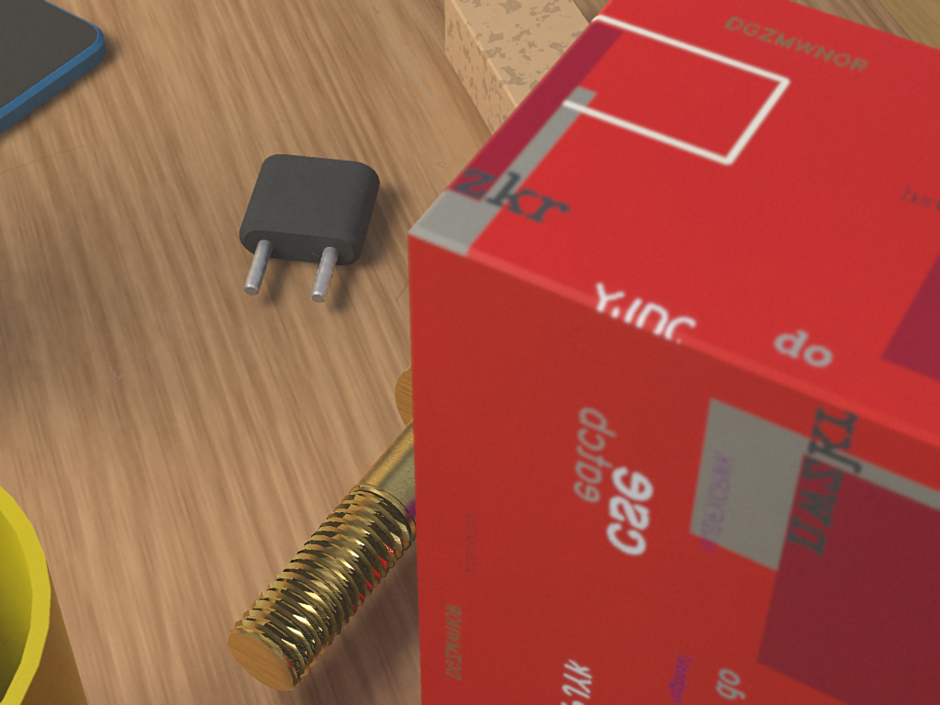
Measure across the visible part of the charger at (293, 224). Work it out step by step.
Real span ≈ 3.5 cm
Edges: (246, 212), (363, 244)
Apparent span = √((363 − 246)² + (244 − 212)²) = 121 px
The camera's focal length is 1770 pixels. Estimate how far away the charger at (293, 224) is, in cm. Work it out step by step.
Distance from the camera = focal length × real span / apparent span = 1770 × 3.5 / 121 = 51.2 cm
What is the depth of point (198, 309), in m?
0.497
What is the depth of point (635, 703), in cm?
24.9
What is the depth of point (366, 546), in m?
0.411
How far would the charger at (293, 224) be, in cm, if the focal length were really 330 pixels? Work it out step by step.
Distance from the camera = focal length × real span / apparent span = 330 × 3.5 / 121 = 9.5 cm
